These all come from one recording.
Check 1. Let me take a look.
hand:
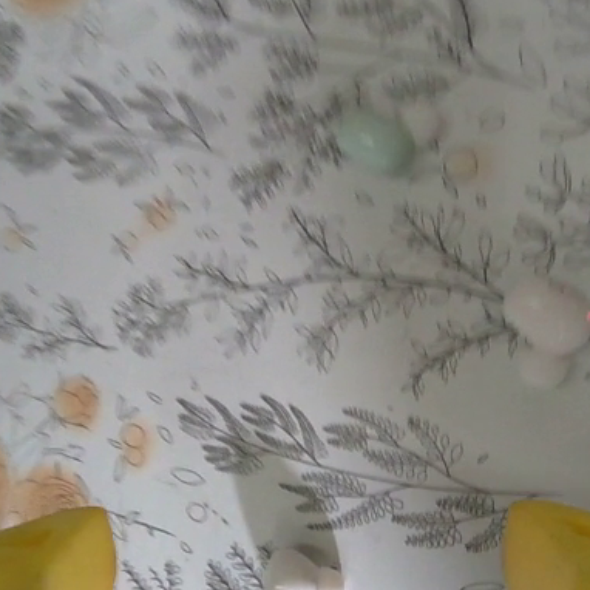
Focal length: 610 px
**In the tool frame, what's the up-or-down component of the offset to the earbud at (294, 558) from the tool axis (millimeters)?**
62 millimetres down

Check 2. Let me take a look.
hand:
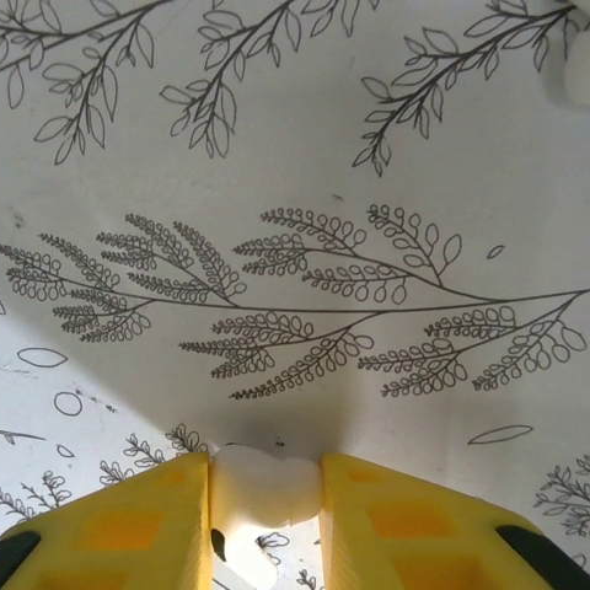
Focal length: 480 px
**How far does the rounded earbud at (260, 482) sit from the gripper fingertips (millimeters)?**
Around 6 millimetres

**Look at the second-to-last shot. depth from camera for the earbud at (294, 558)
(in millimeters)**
Around 166 millimetres

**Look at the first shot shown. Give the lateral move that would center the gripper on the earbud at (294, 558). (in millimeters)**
3 millimetres left

